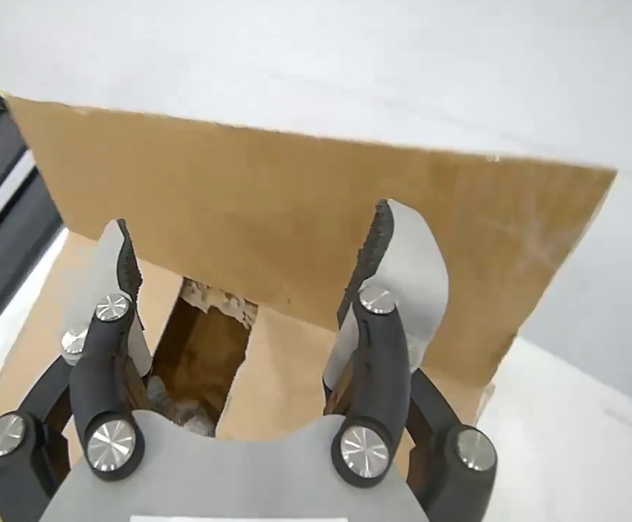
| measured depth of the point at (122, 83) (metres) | 1.41 |
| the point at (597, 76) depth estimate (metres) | 1.03 |
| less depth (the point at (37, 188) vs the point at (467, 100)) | point at (467, 100) |
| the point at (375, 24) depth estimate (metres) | 1.21 |
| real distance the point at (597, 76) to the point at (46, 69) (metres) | 2.45 |
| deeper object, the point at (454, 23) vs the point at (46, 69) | point at (46, 69) |
